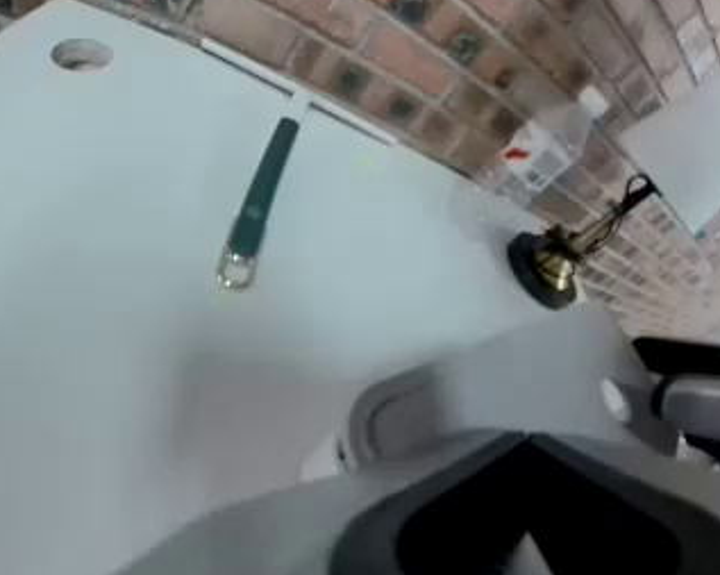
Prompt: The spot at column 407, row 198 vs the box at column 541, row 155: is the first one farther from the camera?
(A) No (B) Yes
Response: B

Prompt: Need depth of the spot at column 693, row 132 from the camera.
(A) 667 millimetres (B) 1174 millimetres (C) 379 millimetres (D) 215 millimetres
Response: D

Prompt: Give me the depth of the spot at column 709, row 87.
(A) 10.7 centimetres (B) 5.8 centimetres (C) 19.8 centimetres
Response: C

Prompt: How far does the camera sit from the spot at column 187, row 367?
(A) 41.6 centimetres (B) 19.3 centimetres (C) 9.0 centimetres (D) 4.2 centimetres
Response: B

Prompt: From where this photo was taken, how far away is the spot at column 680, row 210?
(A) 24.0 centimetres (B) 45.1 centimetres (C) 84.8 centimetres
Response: A

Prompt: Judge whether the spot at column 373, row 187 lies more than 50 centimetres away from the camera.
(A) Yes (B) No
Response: B

